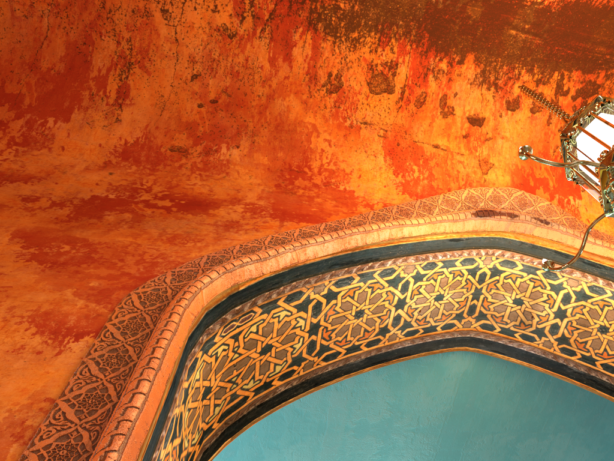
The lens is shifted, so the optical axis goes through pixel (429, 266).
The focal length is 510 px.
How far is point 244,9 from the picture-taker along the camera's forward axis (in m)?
3.53

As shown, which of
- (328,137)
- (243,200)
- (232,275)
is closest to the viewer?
(232,275)

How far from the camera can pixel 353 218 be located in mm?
3318

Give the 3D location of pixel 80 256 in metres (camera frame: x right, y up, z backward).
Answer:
(-1.64, 0.05, -2.39)

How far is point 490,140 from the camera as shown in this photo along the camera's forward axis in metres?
4.08

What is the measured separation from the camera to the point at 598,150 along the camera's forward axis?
2336mm

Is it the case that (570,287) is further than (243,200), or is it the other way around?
(570,287)

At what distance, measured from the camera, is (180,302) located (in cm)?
211

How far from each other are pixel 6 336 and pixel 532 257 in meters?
3.07

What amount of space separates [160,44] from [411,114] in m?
1.79

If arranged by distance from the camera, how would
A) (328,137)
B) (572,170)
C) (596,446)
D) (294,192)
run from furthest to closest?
(596,446)
(328,137)
(294,192)
(572,170)

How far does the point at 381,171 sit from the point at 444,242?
2.35 feet

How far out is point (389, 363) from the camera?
394 centimetres

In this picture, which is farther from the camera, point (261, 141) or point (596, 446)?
point (596, 446)

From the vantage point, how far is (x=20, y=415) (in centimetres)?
161

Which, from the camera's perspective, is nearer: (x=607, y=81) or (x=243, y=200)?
(x=243, y=200)

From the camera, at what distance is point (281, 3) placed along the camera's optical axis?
11.6ft

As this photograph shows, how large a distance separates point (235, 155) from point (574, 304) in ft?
8.86

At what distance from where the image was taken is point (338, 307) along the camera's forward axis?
3270mm

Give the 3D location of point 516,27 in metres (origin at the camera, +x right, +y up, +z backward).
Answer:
(0.62, 1.79, -3.83)

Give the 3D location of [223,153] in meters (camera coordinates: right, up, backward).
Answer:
(-1.40, 0.76, -3.43)

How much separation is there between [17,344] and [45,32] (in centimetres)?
255

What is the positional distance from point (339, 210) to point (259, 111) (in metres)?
0.98
